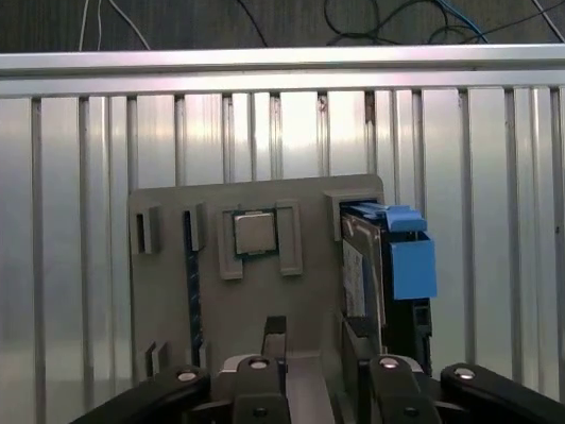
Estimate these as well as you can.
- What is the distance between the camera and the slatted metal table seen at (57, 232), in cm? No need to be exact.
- about 35 cm
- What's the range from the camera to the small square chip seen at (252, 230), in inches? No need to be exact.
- about 13 in
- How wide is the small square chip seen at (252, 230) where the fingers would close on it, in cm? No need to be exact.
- about 3 cm
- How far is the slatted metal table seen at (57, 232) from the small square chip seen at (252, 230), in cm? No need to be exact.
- about 16 cm
